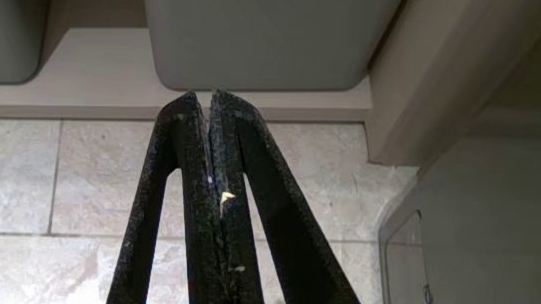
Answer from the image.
The spot at (186, 14) and the spot at (136, 103) differ in depth, and the closer of them is the spot at (186, 14).
Along the camera's viewing axis, the spot at (21, 297) is 0.648 m out.
The distance from the camera to the spot at (265, 39) comes out to 0.625 m.
The scene depth at the spot at (372, 116) is 0.734 m.
Seen from the camera, the spot at (129, 74) lies at a depth of 0.723 m.
Going straight from the spot at (186, 14) to the spot at (21, 297) covers 0.336 m.
The direct distance between the spot at (527, 295) and the spot at (136, 103) works out to 0.446 m.
In this image, the depth of the spot at (527, 295) is roughly 0.400 m.
